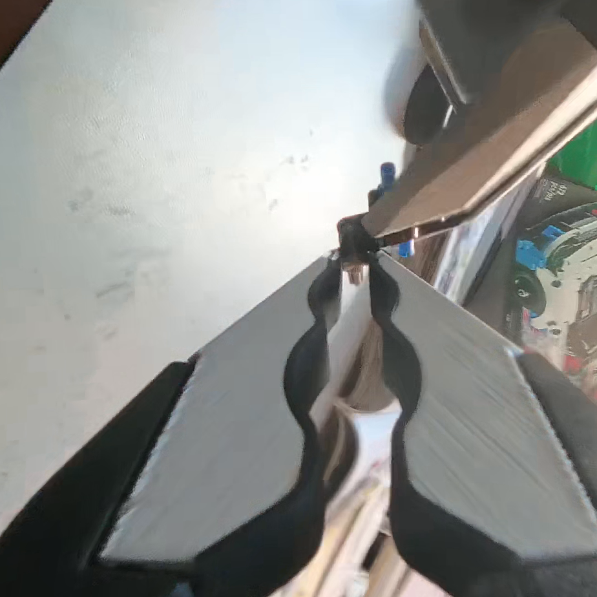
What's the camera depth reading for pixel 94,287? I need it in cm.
Roughly 15.4 centimetres.
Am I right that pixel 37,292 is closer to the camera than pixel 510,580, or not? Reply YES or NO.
NO
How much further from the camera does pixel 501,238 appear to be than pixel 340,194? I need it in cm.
By about 44.4 centimetres.
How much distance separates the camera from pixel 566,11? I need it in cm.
I'd say 9.5 centimetres.
